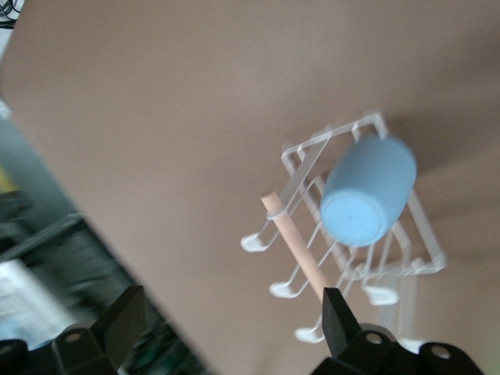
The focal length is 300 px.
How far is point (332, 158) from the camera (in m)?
0.388
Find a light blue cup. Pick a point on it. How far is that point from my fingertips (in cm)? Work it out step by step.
Where the fingertips would meet: at (233, 305), depth ≈ 16.4 cm
Light blue cup: at (367, 191), depth ≈ 22.2 cm
Forward = object depth − fingertip depth = 22.2 − 16.4 = 5.8 cm
Right of the fingertips ≈ 9.5 cm
Down from the fingertips ≈ -6.2 cm
Straight-line distance = √(forward² + right² + down²) = √(5.8² + 9.5² + (-6.2)²) = 12.7 cm
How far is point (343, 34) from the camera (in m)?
0.311
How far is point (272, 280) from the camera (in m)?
0.582
